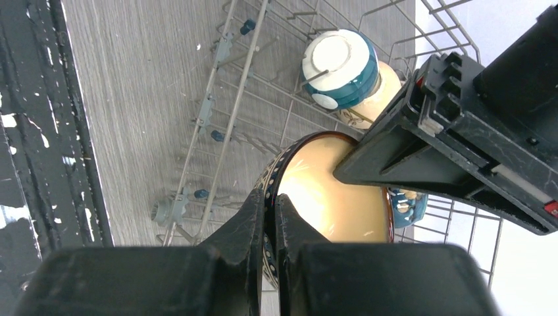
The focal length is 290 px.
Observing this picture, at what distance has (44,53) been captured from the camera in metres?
0.294

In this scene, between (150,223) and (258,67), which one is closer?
(150,223)

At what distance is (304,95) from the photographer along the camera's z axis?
503mm

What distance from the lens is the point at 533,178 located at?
124 mm

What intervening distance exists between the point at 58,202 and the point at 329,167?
0.994ft

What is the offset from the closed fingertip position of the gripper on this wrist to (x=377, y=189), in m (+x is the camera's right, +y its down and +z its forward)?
(0.079, 0.003, 0.062)

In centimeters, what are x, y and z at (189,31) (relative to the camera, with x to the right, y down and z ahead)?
(-11.5, -17.3, 37.7)

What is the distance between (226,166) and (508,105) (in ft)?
1.164

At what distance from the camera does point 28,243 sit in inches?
11.84

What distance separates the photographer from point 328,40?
1.282ft

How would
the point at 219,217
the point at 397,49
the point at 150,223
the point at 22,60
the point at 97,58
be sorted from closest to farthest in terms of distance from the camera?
the point at 22,60, the point at 97,58, the point at 150,223, the point at 219,217, the point at 397,49

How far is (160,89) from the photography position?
36.5cm

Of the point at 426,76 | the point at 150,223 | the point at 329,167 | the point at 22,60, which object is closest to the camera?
the point at 426,76

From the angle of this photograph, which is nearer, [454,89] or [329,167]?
[454,89]

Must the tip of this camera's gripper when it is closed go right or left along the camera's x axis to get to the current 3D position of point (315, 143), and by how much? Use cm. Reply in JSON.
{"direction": "right", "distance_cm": 2.9}

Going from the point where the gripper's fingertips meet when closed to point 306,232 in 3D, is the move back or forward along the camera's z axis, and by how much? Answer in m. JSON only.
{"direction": "back", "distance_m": 0.061}

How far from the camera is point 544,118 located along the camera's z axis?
0.120 metres

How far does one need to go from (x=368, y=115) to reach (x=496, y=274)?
0.539 m

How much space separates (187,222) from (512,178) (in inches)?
14.60

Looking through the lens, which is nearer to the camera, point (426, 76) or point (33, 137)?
point (426, 76)

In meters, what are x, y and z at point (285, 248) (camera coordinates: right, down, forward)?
(0.003, 0.023, 0.074)

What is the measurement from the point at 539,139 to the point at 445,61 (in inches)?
2.67

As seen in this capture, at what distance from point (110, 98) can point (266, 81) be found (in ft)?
0.731

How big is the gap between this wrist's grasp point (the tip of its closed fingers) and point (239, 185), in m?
0.304

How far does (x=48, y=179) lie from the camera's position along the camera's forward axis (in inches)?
12.05

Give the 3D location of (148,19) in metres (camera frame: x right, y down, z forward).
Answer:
(-0.156, -0.175, 0.347)

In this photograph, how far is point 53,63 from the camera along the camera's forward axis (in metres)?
0.299
